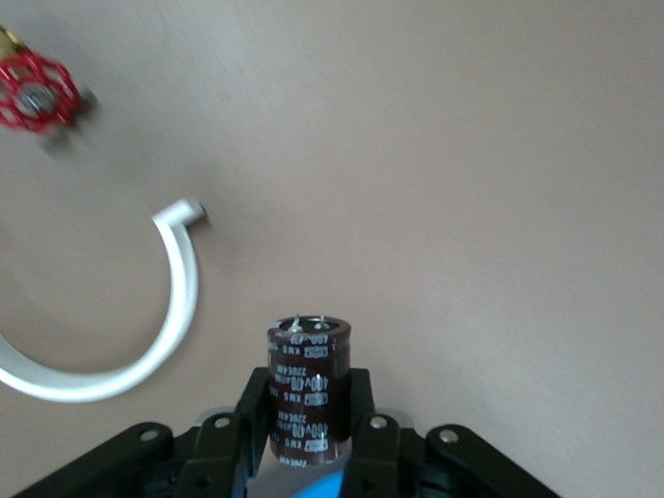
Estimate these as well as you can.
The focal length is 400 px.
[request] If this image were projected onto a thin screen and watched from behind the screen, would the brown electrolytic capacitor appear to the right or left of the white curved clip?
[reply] left
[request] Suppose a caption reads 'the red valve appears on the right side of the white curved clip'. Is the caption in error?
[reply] yes
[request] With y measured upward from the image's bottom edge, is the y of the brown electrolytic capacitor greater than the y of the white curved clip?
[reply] no
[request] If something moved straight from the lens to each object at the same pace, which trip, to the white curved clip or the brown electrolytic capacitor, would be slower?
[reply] the white curved clip
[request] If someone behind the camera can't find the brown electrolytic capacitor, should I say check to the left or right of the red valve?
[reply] right
